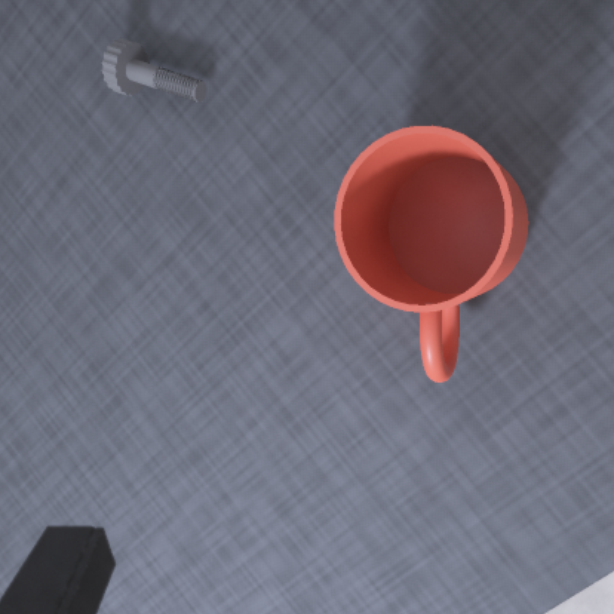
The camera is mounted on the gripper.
How far forward until the jaws are level with the bolt at (137, 71)? [centimetres]
Answer: 31 cm.
In 3D, how far are the fingertips from the mug at (429, 230)? [centimetres]
Answer: 25 cm.
Question for the scene: gripper goes 52 cm ahead in its facing direction — is the spot at pixel (149, 381) still beyond it? Write 1 for yes and 0 for no.
Answer: 0
Check whether the spot at pixel (315, 435) sits less than 10 cm away from the jaw tips. Write 1 for yes and 0 for no.
Answer: 0
How far is the bolt at (137, 71) displaced sideways from the gripper fingers? [centimetres]
Answer: 13 cm to the left.
Quick one: is the spot at pixel (149, 381) leftward of the tool tip? Write 1 for yes and 0 for no.
Answer: 1
